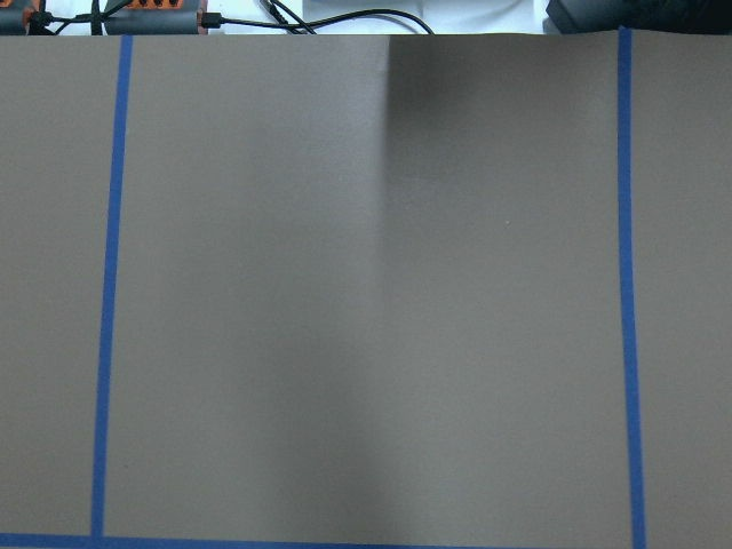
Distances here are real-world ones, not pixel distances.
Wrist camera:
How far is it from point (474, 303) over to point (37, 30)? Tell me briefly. Best guess: 49.9 cm.
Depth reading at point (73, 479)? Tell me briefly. About 40.2 cm from the camera.
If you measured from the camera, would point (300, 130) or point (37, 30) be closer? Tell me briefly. It looks like point (300, 130) is nearer.
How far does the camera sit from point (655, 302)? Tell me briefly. About 39.9 cm.
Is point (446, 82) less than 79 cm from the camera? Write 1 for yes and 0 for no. 1
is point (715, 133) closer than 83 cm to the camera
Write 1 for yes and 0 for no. 1
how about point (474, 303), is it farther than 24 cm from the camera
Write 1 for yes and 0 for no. 1
